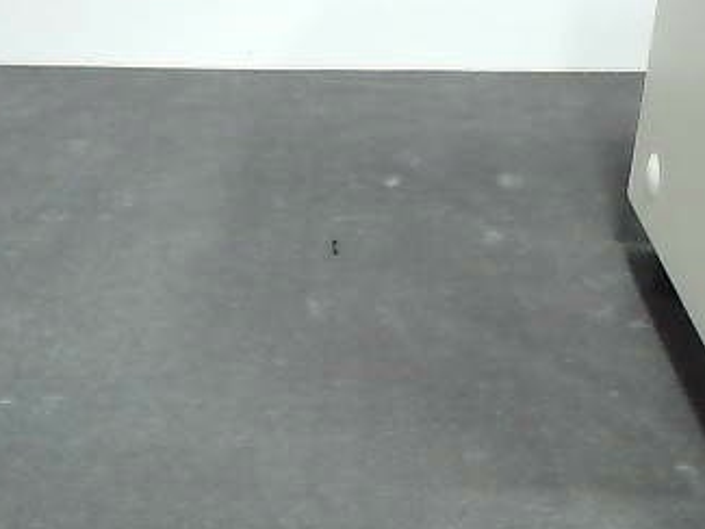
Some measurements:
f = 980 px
[request] From where this photo was taken, how far away is the point at x=265, y=467, in inches?
[reply] ~12.8 inches
[request] What distance is the point at x=150, y=241 from the camera at, in inches?
[reply] ~18.9 inches
[request] Which of the point at x=471, y=150 and the point at x=569, y=285 is at the greater distance from the camera?
[reply] the point at x=471, y=150
[request] Compare the depth of the point at x=632, y=287 and the point at x=486, y=144; which is closer to the camera?
[reply] the point at x=632, y=287
[request] What's the z-distance of the point at x=298, y=96 from the camera, in inches?
[reply] ~26.5 inches
[request] What is the direct line distance between the point at x=569, y=285 and the point at x=486, y=144, in inches?
[reply] ~6.9 inches
